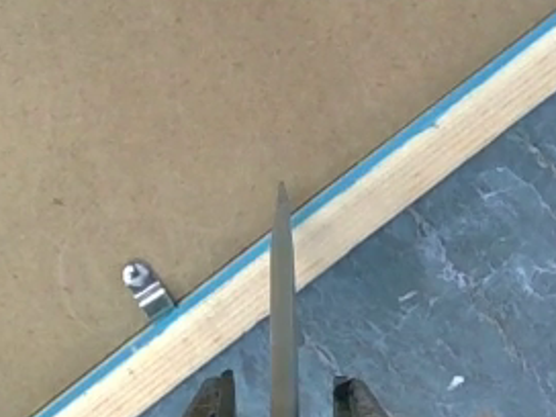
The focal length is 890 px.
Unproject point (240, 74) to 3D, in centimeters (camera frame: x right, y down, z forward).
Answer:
(-0.9, -3.3, 22.5)

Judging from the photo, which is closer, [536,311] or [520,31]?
[520,31]

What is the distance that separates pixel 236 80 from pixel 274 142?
1.8cm

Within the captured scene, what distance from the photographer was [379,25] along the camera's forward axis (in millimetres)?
229

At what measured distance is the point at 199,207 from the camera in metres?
0.23

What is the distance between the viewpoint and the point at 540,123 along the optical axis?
256 millimetres

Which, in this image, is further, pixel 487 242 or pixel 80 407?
pixel 487 242

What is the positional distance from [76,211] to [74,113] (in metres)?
0.02

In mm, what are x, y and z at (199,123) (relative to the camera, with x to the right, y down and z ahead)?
(-20, -21, 225)

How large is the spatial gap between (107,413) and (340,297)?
7.3 centimetres

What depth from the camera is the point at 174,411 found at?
249mm

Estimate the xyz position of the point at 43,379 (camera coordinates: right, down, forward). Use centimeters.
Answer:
(-6.1, 4.5, 22.9)

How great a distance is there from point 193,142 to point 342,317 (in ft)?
0.23

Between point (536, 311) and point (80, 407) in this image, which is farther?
point (536, 311)

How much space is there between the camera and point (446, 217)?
25.5 cm

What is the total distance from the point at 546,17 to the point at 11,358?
16.5 cm

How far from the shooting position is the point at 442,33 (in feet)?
0.77

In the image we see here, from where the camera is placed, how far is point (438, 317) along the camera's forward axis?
26.1 centimetres

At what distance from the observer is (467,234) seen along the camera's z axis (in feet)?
0.84

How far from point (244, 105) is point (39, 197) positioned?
0.06 metres

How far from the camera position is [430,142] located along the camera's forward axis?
0.748ft
